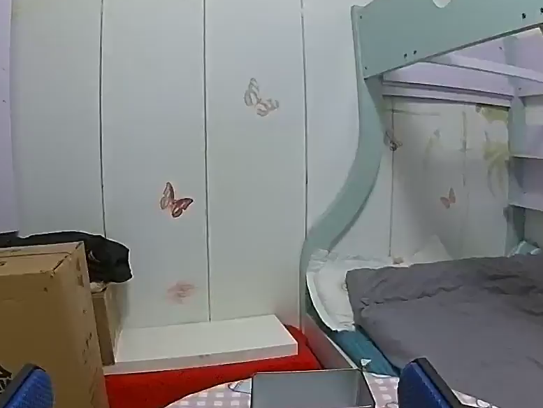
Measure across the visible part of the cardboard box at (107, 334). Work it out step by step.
True span ≈ 27.1 cm
Opposite edges: (107, 283), (107, 364)
Apparent span = 364 − 283 = 81 px
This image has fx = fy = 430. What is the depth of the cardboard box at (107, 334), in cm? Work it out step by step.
Depth = focal length × true span ÷ apparent span = 430 × 27.1 ÷ 81 = 143.9 cm
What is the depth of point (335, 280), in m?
1.629
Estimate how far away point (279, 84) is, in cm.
159.4
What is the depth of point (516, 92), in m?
1.713
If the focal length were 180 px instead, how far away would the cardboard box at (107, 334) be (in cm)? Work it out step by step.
Depth = focal length × true span ÷ apparent span = 180 × 27.1 ÷ 81 = 60.2 cm
